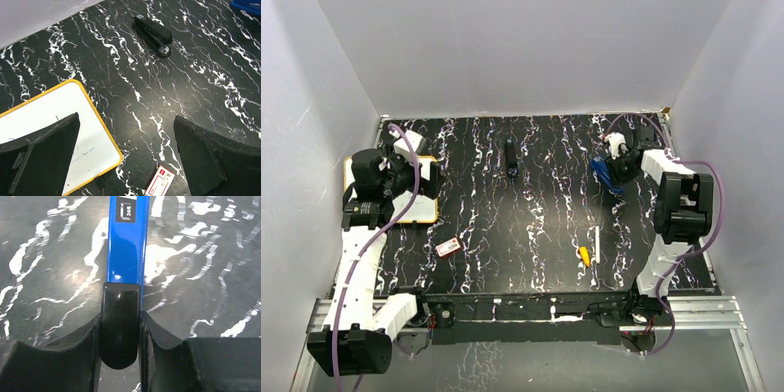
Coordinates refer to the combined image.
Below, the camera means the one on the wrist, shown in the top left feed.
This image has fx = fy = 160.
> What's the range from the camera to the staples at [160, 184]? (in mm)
345 millimetres
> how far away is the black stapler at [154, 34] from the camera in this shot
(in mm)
434 millimetres
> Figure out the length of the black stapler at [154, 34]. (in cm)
14.5 centimetres
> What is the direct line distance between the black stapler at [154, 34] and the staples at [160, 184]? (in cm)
37.0 centimetres
